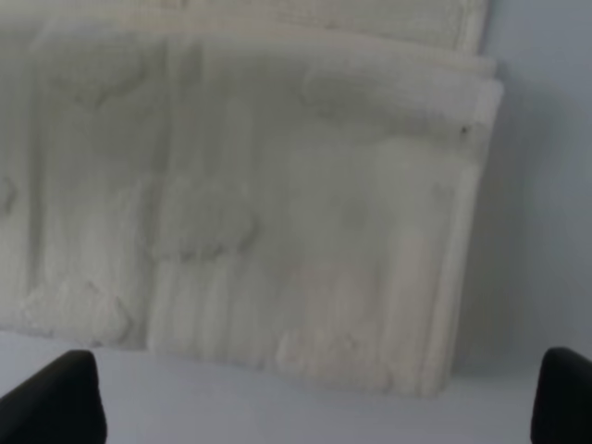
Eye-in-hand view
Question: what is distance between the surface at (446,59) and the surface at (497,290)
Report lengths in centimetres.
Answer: roughly 7.7 cm

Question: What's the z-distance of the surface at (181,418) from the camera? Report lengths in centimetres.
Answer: roughly 21.7 cm

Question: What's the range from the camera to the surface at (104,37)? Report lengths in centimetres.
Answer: roughly 19.0 cm

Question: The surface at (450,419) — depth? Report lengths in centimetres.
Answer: roughly 20.0 cm

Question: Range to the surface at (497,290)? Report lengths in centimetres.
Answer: roughly 18.9 cm

